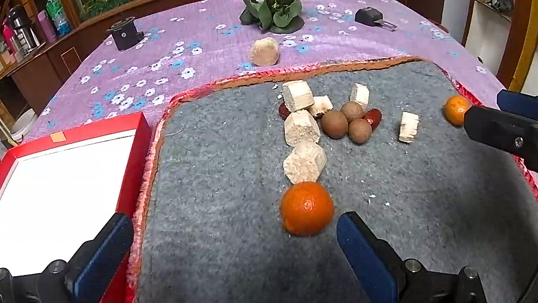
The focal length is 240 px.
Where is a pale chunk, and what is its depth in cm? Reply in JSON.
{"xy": [264, 52], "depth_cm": 29.6}
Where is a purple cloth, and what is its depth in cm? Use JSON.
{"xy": [207, 43], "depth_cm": 40.1}
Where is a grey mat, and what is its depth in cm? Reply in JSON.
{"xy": [238, 279], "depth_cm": 13.6}
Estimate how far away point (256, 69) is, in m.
0.31
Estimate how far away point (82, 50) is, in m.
1.21
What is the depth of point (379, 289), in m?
0.06
